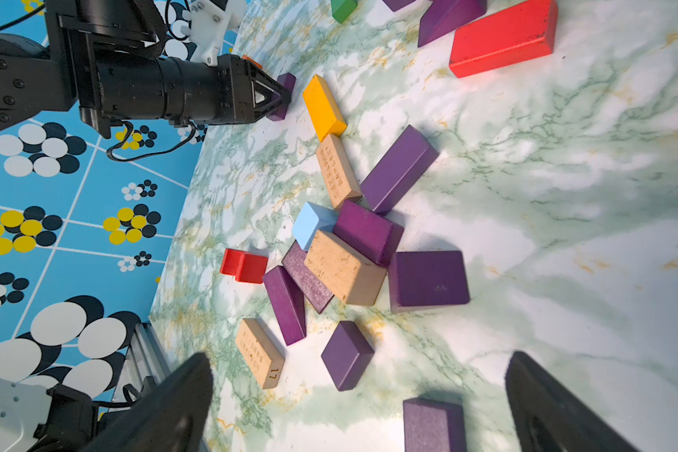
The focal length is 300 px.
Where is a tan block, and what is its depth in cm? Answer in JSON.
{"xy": [347, 272], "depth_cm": 20.5}
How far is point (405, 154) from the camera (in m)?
0.22
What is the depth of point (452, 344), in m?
0.17
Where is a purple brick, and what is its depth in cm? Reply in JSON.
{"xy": [410, 155], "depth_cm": 21.3}
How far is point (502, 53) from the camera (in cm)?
18.5
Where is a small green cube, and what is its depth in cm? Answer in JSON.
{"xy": [343, 3], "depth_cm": 34.3}
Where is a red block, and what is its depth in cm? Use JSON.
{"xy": [507, 37], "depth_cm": 18.3}
